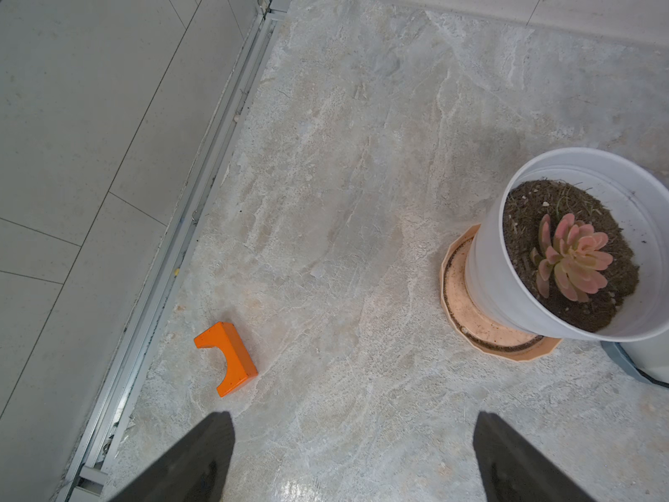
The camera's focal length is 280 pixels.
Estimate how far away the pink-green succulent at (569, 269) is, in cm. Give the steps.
Actual size: about 5.5 cm
Opposite edges: (567, 297), (575, 220)
Size in the image = sqrt((575 - 567)^2 + (297 - 220)^2) = 77 px
Depth = focal length * actual size / size in the image = 280 * 5.5 / 77 = 20.0 cm
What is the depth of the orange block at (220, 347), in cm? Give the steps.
Actual size: about 5.9 cm
Opposite edges: (210, 327), (240, 386)
Size in the image = sqrt((240 - 210)^2 + (386 - 327)^2) = 66 px
Depth = focal length * actual size / size in the image = 280 * 5.9 / 66 = 25.0 cm
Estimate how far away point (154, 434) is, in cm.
27.3
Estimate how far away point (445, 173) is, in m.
0.34
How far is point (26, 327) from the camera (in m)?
0.24
